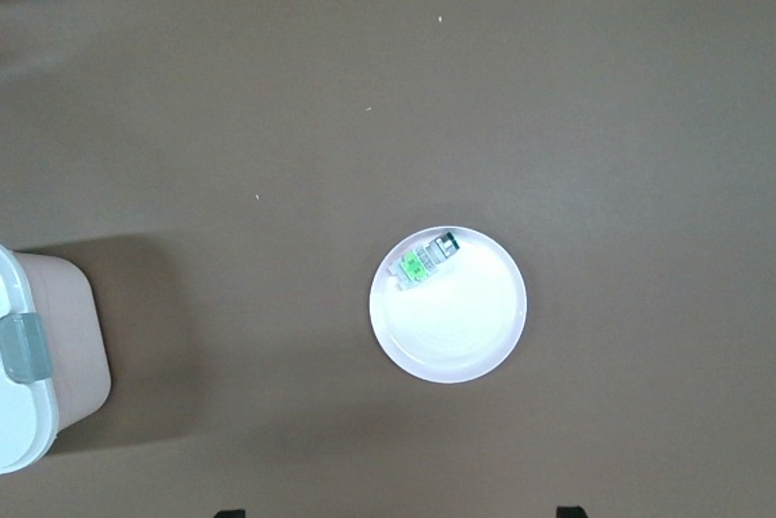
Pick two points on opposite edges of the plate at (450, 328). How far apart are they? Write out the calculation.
True size ≈ 18.4 cm
Opposite edges: (370, 305), (526, 305)
Size in pixels = 526 - 370 = 156 px
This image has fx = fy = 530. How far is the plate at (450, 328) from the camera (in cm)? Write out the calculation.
Depth = focal length × true size / size in pixels = 530 × 18.4 / 156 = 62.5 cm
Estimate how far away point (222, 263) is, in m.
0.63
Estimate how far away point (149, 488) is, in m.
0.67
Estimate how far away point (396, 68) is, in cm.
60.0
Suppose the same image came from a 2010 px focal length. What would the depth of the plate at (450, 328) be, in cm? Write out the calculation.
Depth = focal length × true size / size in pixels = 2010 × 18.4 / 156 = 237.1 cm
